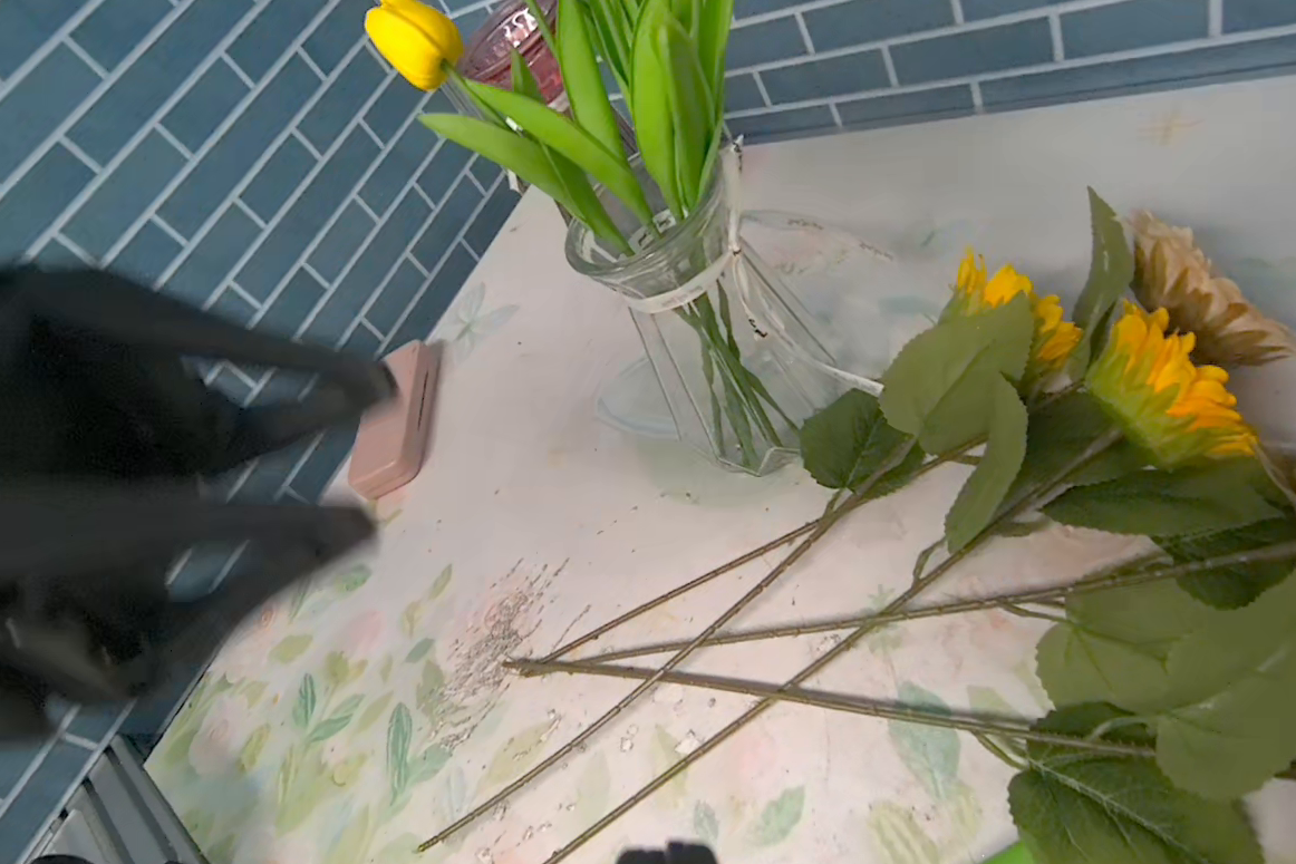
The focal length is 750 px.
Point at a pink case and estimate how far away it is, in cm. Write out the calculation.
Position in the image: (387, 472)
Edges: (378, 496), (417, 341)
Span in pixels = sqrt((417 - 378)^2 + (496 - 341)^2) = 160 px
Physical span: about 15.7 cm
Depth = focal length * physical span / span in pixels = 750 * 15.7 / 160 = 73.6 cm
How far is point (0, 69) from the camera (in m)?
0.584
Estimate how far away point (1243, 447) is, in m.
0.326
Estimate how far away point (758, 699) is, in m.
0.415
